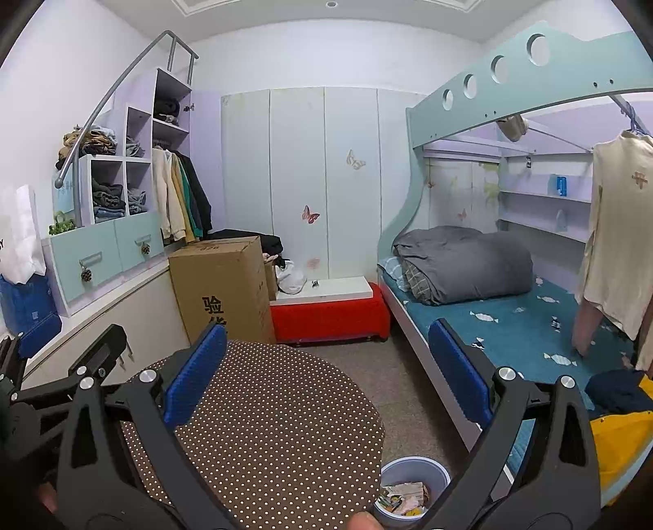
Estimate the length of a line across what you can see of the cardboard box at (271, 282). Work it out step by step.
Actual size ≈ 25.2 cm
Opposite edges: (269, 263), (274, 300)
Size in pixels = √((274 − 269)² + (300 − 263)²) = 37 px
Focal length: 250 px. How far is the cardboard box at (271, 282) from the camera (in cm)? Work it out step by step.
Distance = focal length × actual size / size in pixels = 250 × 25.2 / 37 = 170.3 cm
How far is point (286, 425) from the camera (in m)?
0.35
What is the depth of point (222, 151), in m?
1.67
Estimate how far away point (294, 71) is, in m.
1.57
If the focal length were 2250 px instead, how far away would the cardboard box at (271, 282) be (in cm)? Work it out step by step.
Distance = focal length × actual size / size in pixels = 2250 × 25.2 / 37 = 1532.4 cm
